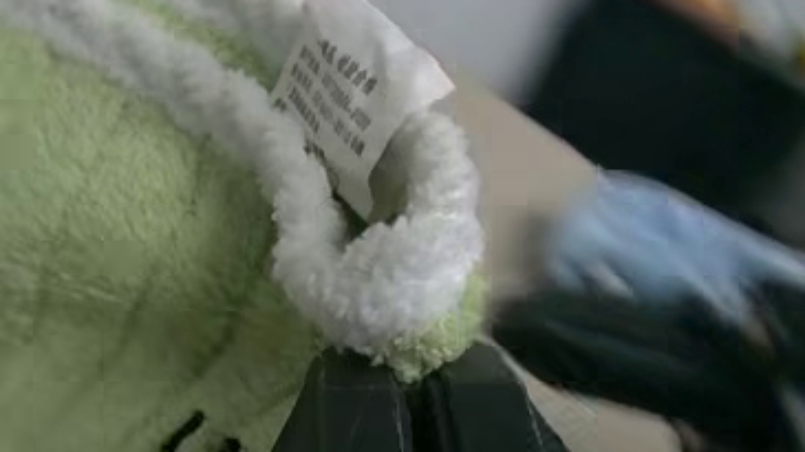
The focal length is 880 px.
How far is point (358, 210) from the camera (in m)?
0.102
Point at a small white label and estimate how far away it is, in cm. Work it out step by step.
Pixel: (358, 98)
Edges: (311, 147), (394, 22)
Size in pixels = sqrt((394 - 311)**2 + (147 - 22)**2) = 150 px
True size ~ 1.8 cm
Distance = focal length * true size / size in pixels = 880 * 1.8 / 150 = 10.6 cm
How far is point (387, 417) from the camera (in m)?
0.073
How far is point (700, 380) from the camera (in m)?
0.238
